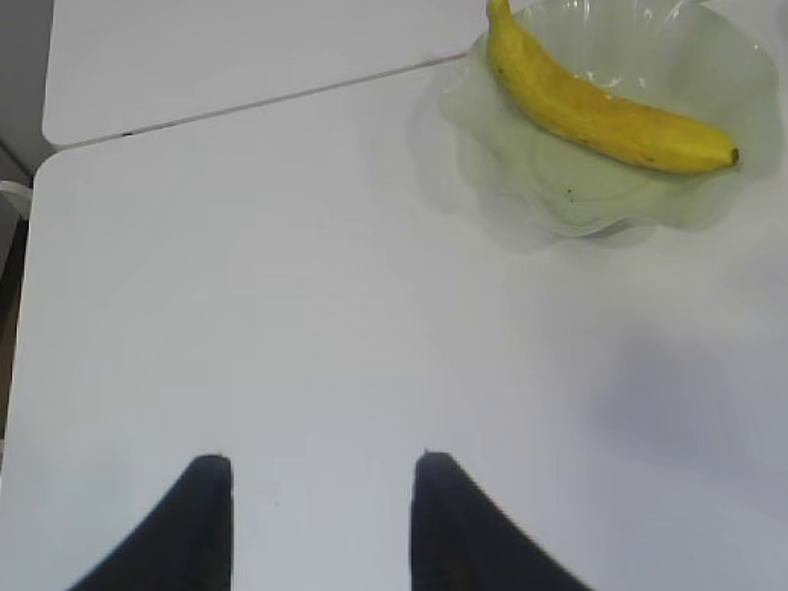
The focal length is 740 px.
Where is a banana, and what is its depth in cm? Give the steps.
Position in the image: (636, 134)
Edge pixels: (489, 35), (697, 172)
Size in pixels = √((697 − 489)² + (172 − 35)²) = 249 px
Real size ≈ 17.3 cm
Depth = focal length × real size / size in pixels = 740 × 17.3 / 249 = 51.4 cm
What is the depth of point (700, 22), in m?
0.535
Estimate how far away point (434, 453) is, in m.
0.476
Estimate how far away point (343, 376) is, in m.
0.515
